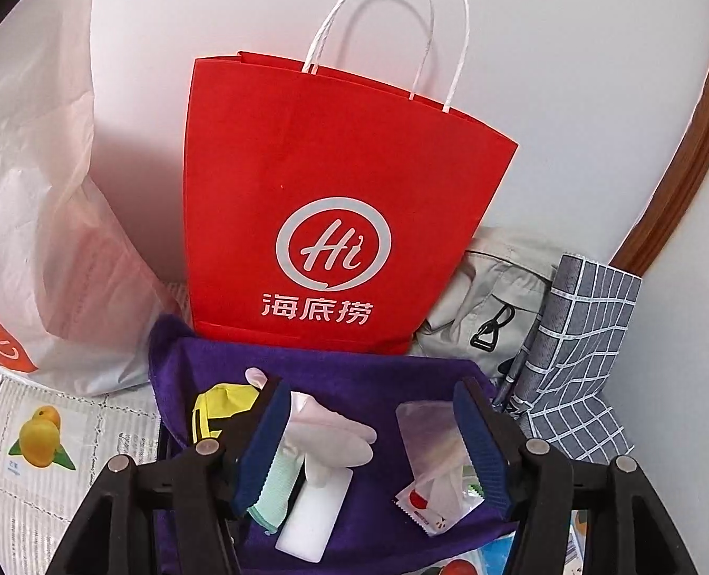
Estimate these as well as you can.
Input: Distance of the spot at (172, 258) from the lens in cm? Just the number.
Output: 33.8
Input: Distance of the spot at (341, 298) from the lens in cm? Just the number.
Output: 27.3
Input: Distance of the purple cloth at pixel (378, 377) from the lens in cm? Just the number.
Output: 32.8
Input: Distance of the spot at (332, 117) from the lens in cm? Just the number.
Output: 17.5
